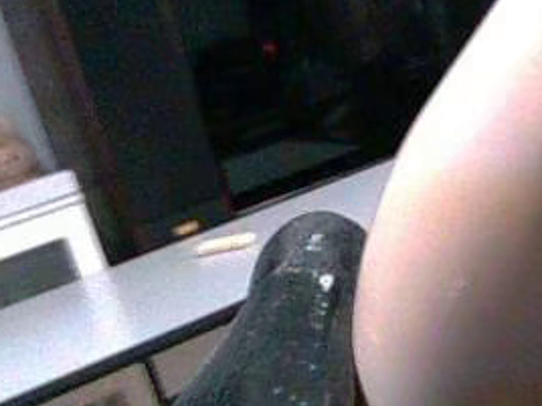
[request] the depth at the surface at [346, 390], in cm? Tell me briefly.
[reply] The distance from the camera to the surface at [346, 390] is 6.3 cm.
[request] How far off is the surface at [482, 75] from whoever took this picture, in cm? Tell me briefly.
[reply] Seen from the camera, the surface at [482, 75] lies at a depth of 5.8 cm.
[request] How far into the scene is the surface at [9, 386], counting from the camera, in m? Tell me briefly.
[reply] In this image, the depth of the surface at [9, 386] is roughly 1.075 m.
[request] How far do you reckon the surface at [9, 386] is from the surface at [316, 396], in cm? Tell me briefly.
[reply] Between the surface at [9, 386] and the surface at [316, 396], the distance is 108.7 cm.
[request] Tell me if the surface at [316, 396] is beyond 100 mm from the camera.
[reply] no
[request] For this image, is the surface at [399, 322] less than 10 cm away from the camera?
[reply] yes
